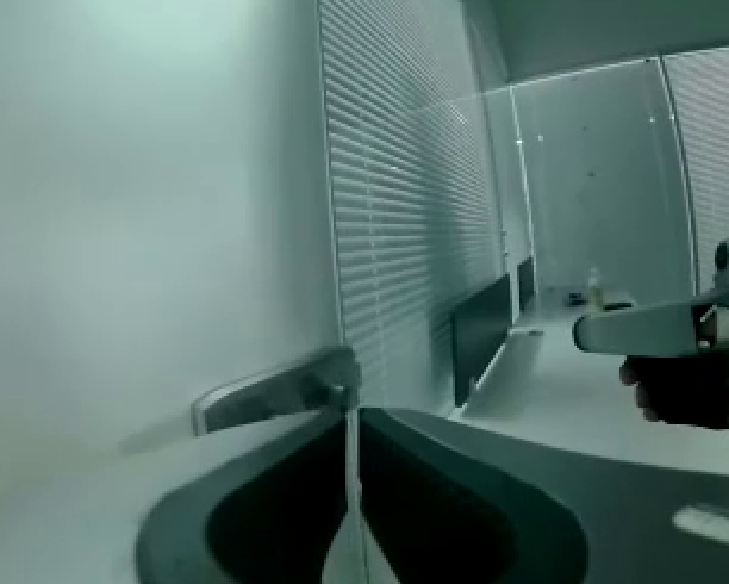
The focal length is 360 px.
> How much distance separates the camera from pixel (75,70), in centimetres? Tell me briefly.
18.1 cm from the camera.
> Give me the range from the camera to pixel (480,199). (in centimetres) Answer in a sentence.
It's 122.1 cm away.
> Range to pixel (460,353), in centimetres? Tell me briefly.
Maybe 78.0 cm.
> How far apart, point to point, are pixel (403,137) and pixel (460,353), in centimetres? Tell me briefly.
Best guess: 48.1 cm.
